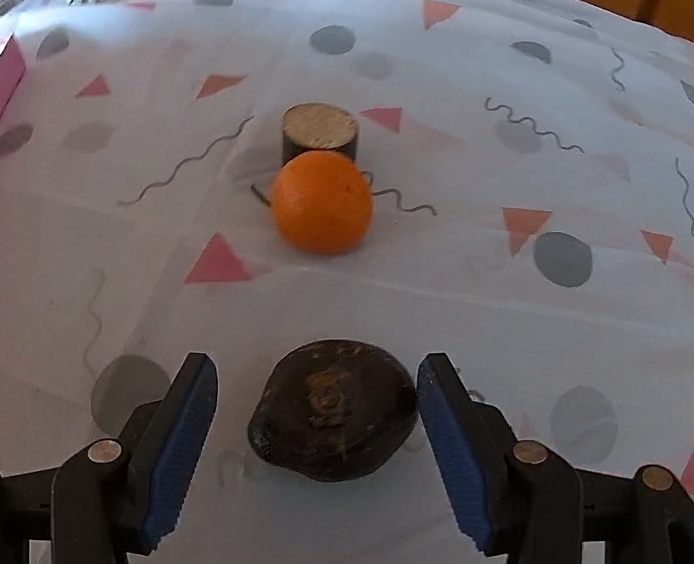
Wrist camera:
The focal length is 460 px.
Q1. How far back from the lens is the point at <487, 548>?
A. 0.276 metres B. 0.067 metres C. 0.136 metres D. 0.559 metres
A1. B. 0.067 metres

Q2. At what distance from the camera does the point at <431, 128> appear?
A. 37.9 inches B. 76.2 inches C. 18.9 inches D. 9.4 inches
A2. D. 9.4 inches

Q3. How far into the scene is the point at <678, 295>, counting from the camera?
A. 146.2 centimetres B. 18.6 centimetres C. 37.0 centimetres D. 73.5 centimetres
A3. B. 18.6 centimetres

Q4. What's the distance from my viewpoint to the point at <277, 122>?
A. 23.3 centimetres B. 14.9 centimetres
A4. A. 23.3 centimetres

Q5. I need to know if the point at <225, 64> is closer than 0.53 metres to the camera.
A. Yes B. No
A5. A. Yes

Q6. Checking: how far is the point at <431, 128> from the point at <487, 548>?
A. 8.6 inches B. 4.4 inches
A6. A. 8.6 inches

